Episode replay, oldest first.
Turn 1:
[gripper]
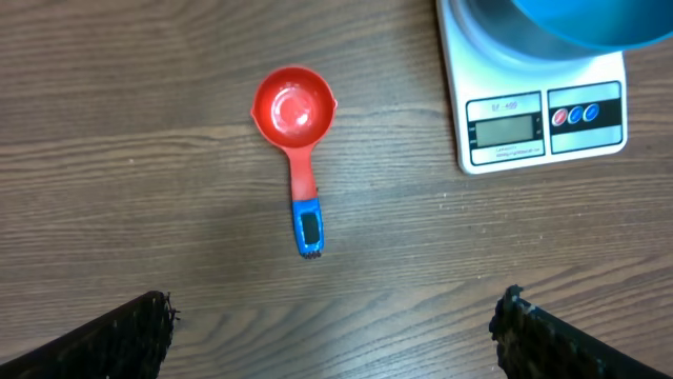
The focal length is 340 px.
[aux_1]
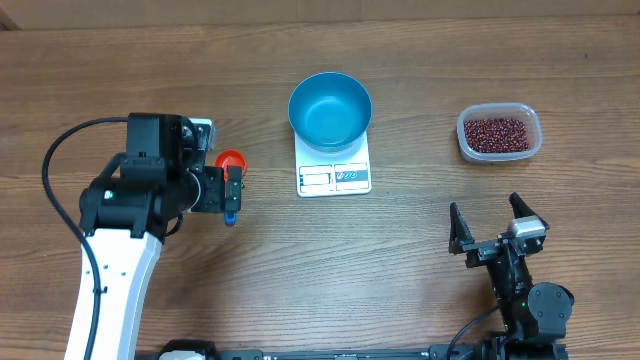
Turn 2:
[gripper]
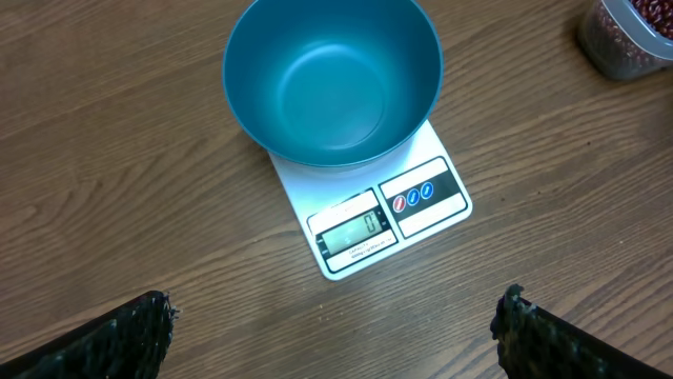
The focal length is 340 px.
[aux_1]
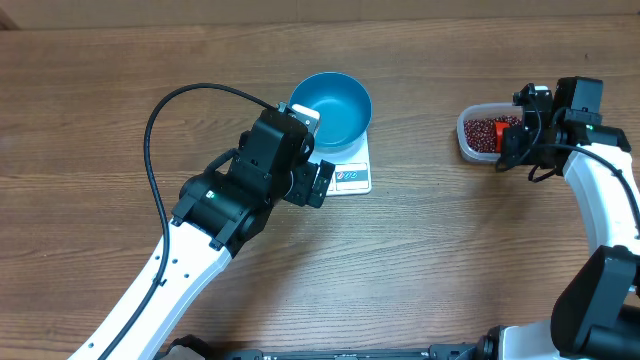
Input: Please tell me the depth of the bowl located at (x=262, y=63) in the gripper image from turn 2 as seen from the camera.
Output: About 29.9 centimeters.
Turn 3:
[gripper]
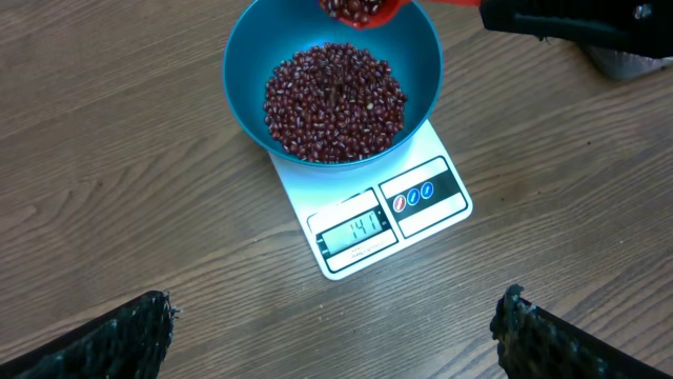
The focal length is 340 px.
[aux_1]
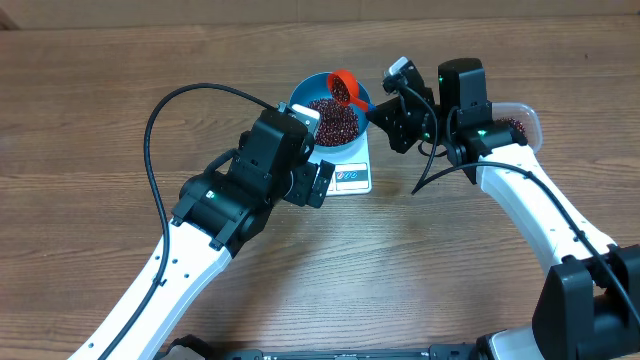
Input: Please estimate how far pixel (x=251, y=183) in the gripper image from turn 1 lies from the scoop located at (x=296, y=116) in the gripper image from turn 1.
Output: About 6.8 centimeters.
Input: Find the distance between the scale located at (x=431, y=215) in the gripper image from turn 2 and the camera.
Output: About 31.4 centimeters.
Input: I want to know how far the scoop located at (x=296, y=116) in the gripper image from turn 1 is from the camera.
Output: About 29.3 centimeters.
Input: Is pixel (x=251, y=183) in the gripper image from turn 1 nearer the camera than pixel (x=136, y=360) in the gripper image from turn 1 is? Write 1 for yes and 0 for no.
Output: 0
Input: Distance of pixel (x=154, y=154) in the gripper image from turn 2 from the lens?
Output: About 35.4 centimeters.
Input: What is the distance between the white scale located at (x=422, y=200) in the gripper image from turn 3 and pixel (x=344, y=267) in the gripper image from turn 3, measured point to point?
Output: About 9.4 centimeters.
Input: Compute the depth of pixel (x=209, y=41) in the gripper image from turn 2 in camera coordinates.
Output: About 38.6 centimeters.
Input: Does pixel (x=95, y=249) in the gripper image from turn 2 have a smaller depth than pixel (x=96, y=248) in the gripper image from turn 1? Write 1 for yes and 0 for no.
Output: 0
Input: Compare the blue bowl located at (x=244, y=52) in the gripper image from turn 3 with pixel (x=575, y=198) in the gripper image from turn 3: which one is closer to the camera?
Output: The blue bowl located at (x=244, y=52) in the gripper image from turn 3.
